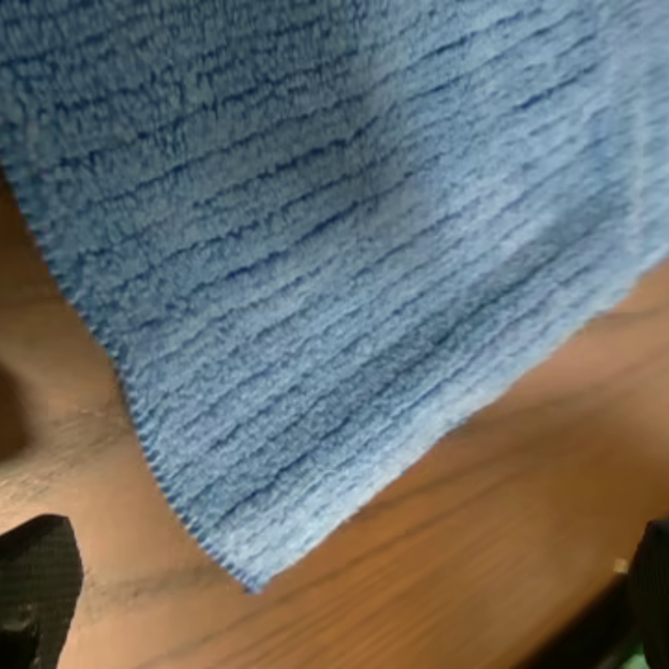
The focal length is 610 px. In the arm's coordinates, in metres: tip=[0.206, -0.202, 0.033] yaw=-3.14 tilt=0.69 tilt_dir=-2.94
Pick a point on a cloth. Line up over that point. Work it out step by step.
Cloth: pixel (352, 188)
Where the gripper would land: (207, 433)
Gap right in the image ≈ 0.037 m
Gap up in the image ≈ 0.050 m
Image right, in the arm's axes = (cos(yaw), sin(yaw)) = (cos(-3.14), sin(-3.14)) = (-1.000, -0.002)
Image up, in the arm's axes = (-sin(yaw), cos(yaw)) = (0.002, -1.000)
Move = gap right × image right + gap up × image up = 0.037 × (-1.000, -0.002) + 0.050 × (0.002, -1.000) = (-0.037, -0.050) m
Goal = tip + move = (0.206, -0.202) + (-0.037, -0.050) = (0.169, -0.252) m
Length of the move = √((-0.037)² + (-0.050)²) = 0.062 m
Lined up before moving (within 0.02 m)? 0.062 ≥ 0.02, so no
